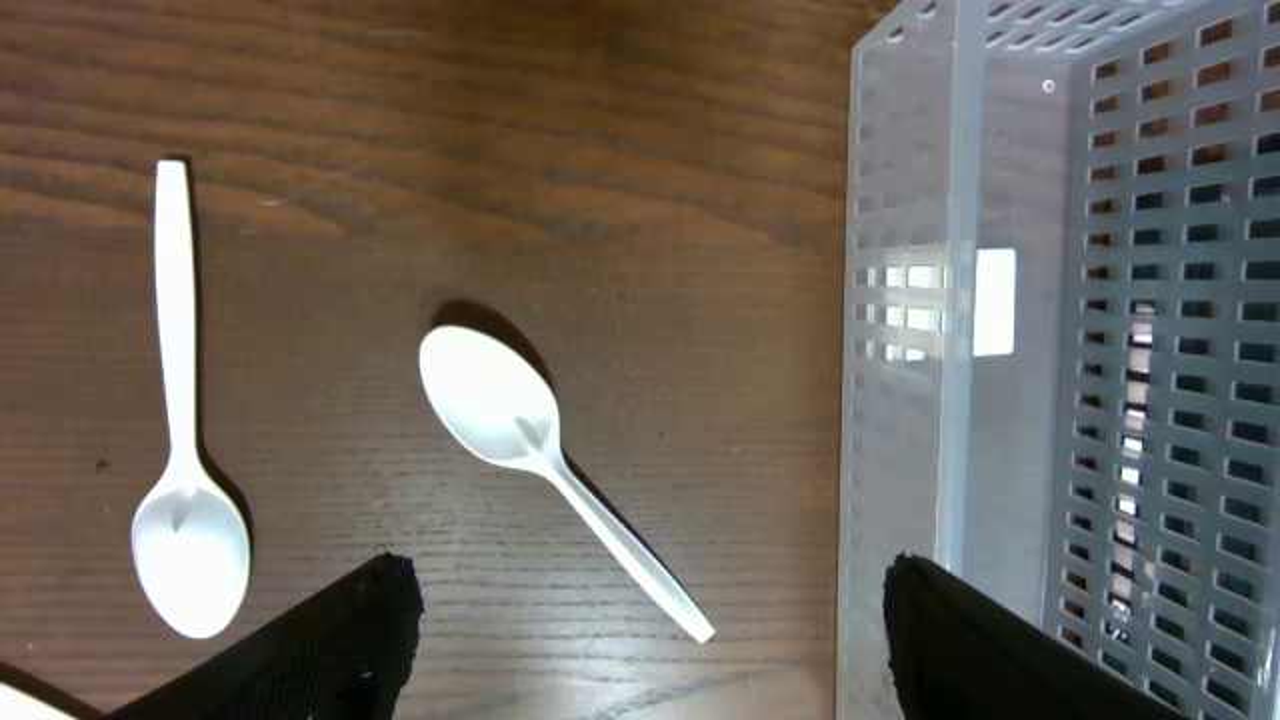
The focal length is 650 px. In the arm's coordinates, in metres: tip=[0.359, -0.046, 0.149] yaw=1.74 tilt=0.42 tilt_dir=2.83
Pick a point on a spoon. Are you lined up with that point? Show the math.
Spoon: at (491, 397)
Spot straight below the gripper: (559, 414)
Error right in the image ≈ -0.025 m
Error up in the image ≈ 0.007 m
Image right, in the arm's axes = (cos(yaw), sin(yaw)) = (cos(1.74), sin(1.74)) = (-0.168, 0.986)
Image up, in the arm's axes = (-sin(yaw), cos(yaw)) = (-0.986, -0.168)
Move = error right × image right + error up × image up = -0.025 × (-0.168, 0.986) + 0.007 × (-0.986, -0.168) = (-0.003, -0.026) m
Target = tip + move = (0.359, -0.046) + (-0.003, -0.026) = (0.356, -0.072) m
Length of the move = √((-0.003)² + (-0.026)²) = 0.026 m
Lined up (within 0.02 m)? 0.026 ≥ 0.02, so no
